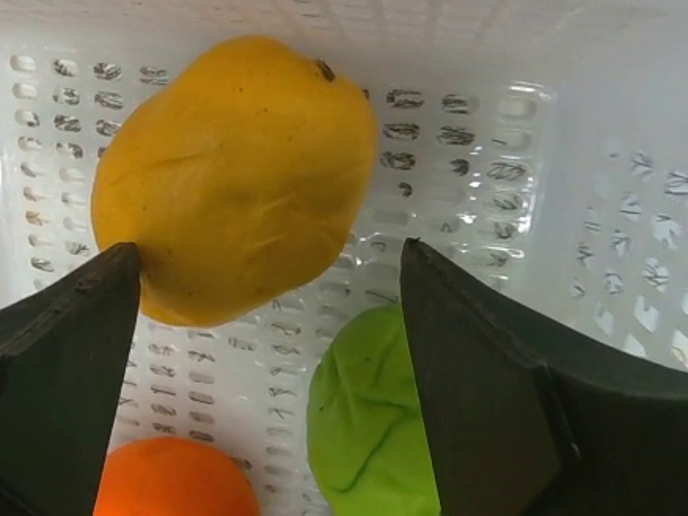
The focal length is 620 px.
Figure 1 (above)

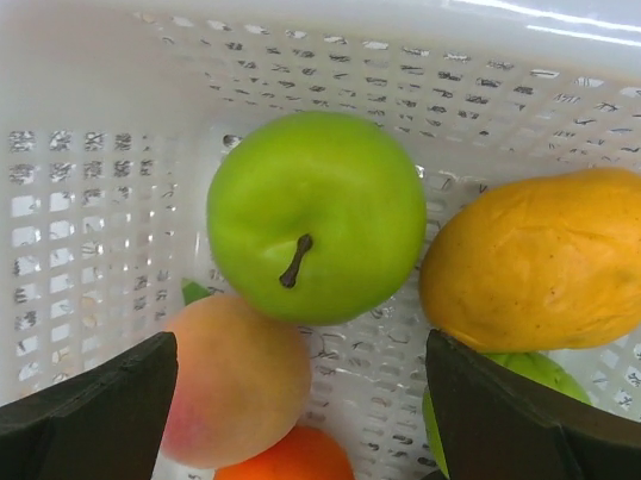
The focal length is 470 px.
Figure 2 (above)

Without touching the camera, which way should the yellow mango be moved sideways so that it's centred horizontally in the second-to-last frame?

Right.

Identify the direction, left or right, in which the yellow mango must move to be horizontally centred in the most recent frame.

Left.

